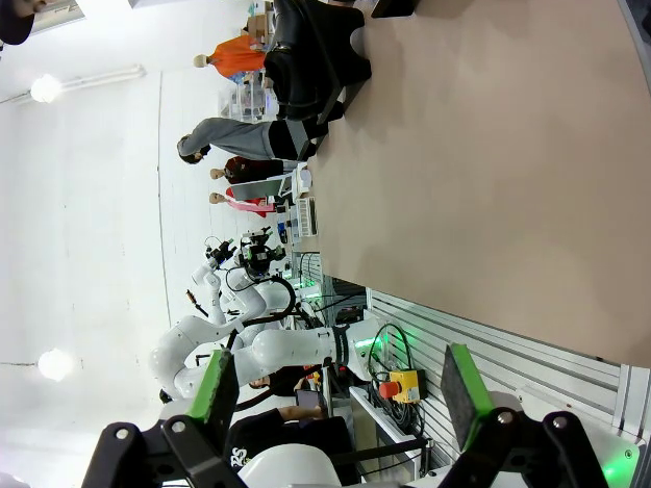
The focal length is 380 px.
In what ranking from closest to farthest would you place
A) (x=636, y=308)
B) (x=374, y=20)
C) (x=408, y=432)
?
(x=636, y=308), (x=374, y=20), (x=408, y=432)

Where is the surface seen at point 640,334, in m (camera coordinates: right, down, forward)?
(0.194, 0.054, 0.170)

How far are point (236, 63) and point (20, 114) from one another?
332.8cm

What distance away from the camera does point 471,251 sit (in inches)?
14.89

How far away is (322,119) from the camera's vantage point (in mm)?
790

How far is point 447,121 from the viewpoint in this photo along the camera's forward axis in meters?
0.401

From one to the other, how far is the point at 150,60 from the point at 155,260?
2750 mm

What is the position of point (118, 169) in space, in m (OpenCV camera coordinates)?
(-2.718, -0.998, 4.385)

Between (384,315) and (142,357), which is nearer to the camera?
(384,315)

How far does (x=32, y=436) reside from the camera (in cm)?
381.1

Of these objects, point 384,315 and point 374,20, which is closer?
point 374,20

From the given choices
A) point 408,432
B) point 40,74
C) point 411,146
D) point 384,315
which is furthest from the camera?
point 40,74

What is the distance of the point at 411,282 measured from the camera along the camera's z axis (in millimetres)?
546

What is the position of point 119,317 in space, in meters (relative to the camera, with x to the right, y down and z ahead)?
(-2.690, 0.951, 4.356)

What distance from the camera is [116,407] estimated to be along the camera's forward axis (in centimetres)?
427.8

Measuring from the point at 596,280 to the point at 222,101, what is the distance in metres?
5.265

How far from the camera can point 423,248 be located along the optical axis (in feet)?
1.630

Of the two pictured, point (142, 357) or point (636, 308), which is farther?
point (142, 357)

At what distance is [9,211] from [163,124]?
2.513 meters

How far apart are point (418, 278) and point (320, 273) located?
180.0 centimetres

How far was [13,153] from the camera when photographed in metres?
3.827

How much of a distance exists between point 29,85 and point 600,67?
5.969 meters

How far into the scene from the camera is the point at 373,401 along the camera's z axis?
1.139 m
